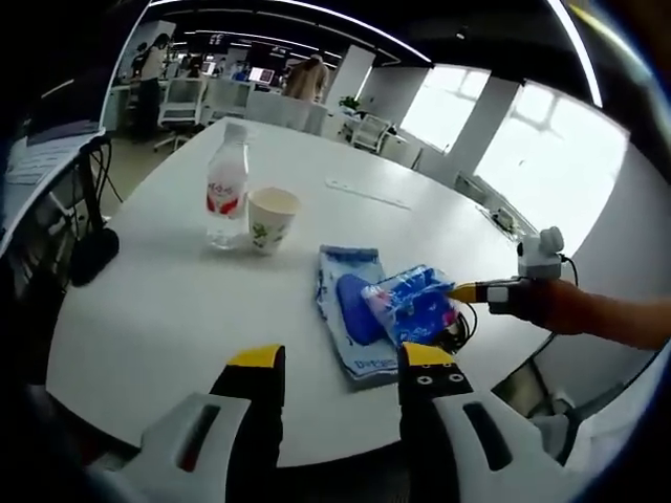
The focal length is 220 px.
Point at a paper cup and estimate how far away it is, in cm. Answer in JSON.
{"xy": [274, 214], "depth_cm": 26.2}
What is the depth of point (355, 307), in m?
0.287
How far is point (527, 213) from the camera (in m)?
1.915
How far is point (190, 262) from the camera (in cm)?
24.5
